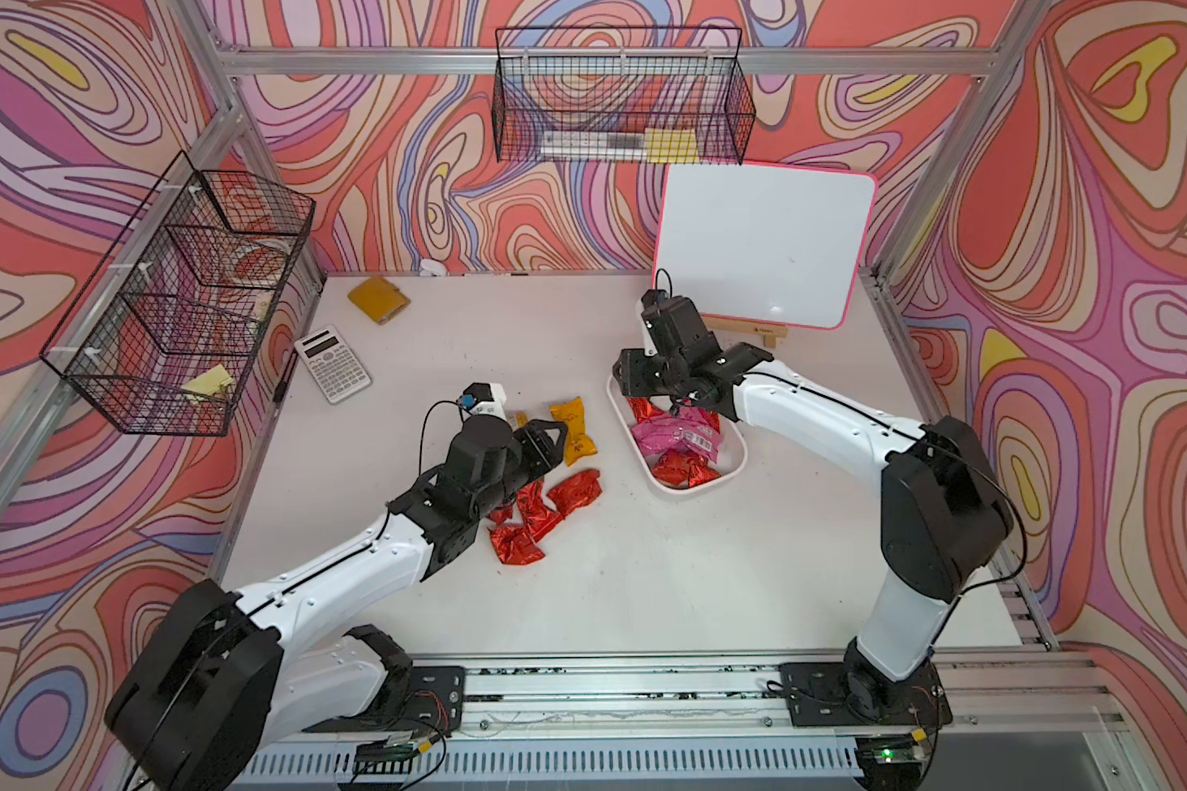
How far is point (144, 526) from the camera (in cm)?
77.6
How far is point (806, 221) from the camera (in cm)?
104.2
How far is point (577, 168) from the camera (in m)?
1.09
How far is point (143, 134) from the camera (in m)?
0.78
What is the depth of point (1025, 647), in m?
0.80
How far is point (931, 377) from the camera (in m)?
1.11
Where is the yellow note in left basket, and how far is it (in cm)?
(214, 381), 72.6 cm
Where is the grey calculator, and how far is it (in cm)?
(330, 362), 106.8 cm
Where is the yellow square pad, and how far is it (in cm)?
(381, 300), 118.0 cm
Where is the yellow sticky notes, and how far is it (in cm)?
(666, 145), 83.6 cm
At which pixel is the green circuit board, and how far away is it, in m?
(391, 755), 0.715 m
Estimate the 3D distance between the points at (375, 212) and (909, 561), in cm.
102.0
